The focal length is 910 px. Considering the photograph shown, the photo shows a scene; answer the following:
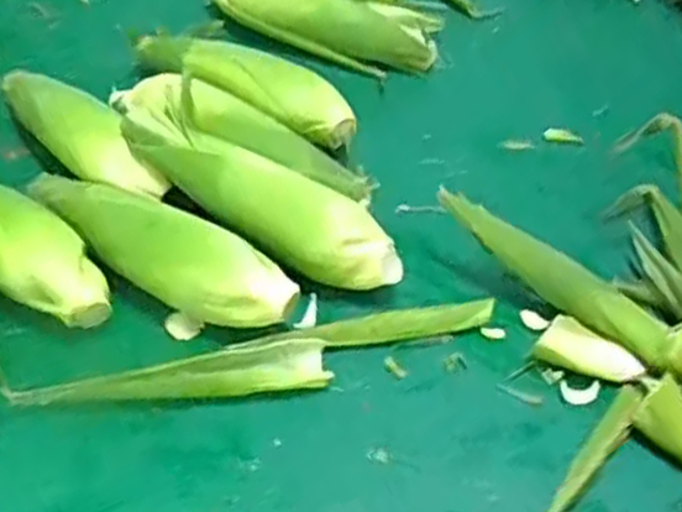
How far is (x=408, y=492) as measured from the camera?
578 mm

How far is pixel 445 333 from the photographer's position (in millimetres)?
661

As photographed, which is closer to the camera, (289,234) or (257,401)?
(257,401)

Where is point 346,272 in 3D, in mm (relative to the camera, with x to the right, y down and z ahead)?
(4, 12, 667)

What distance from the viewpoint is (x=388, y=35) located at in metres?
0.892

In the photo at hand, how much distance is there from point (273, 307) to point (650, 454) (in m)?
0.271

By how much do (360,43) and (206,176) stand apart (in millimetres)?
275

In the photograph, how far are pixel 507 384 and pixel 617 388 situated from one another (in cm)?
7.3

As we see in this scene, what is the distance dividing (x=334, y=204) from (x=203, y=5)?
0.413 m

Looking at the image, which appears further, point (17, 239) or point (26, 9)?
point (26, 9)

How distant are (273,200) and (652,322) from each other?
0.289 metres

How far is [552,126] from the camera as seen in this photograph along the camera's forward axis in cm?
82.6

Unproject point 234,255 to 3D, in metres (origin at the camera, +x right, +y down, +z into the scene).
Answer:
(-0.076, 0.000, 0.642)

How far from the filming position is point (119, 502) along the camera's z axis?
0.581 metres

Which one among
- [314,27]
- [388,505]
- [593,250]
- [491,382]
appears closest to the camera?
[388,505]

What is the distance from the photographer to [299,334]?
647 mm

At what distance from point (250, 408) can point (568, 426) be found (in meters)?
0.214

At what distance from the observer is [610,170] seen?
2.572ft

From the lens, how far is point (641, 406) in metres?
0.594

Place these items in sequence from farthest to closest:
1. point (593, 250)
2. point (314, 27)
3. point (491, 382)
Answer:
point (314, 27)
point (593, 250)
point (491, 382)

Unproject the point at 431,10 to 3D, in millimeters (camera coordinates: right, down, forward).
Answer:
(93, -251, 928)

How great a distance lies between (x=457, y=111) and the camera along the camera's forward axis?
0.859 metres

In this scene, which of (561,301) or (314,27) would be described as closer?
(561,301)
